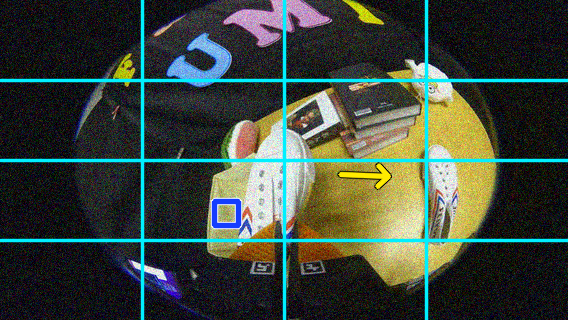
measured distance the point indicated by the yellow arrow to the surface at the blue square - 18 in
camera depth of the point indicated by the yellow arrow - 11 in
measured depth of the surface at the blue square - 16 in
